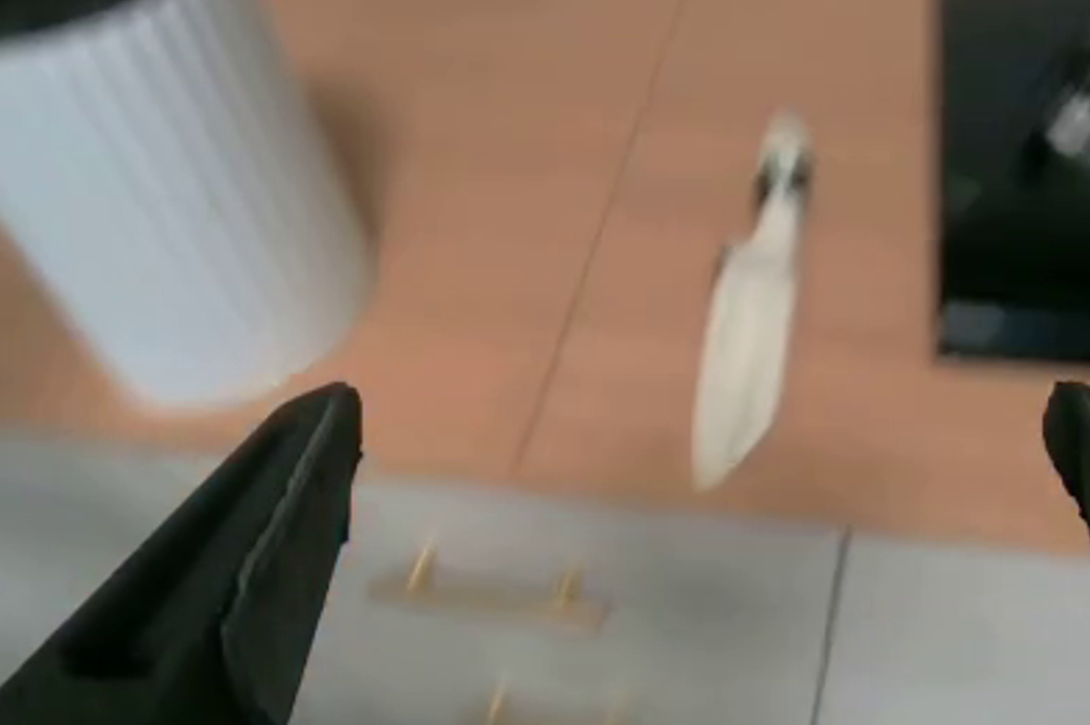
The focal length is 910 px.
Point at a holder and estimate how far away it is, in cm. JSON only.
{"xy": [132, 154], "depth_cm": 38.0}
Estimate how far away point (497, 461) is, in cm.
46.9
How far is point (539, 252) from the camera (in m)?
0.564
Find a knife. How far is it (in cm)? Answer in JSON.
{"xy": [751, 305], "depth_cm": 50.2}
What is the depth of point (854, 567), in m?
0.516
